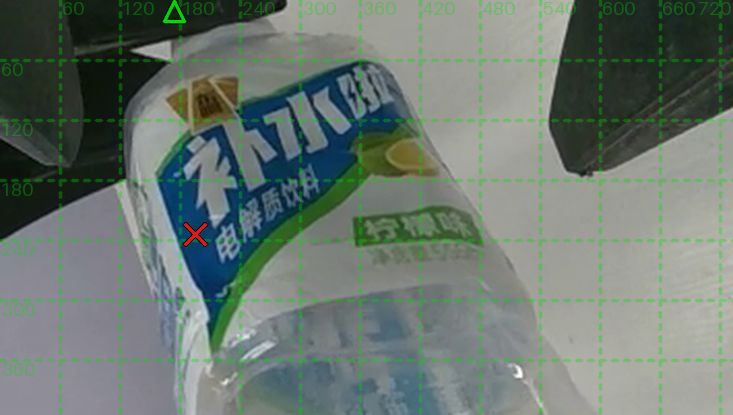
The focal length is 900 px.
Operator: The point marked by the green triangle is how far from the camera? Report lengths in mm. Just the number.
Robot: 224
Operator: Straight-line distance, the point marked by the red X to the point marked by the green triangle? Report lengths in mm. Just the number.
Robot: 88
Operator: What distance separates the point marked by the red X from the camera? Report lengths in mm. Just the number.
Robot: 156
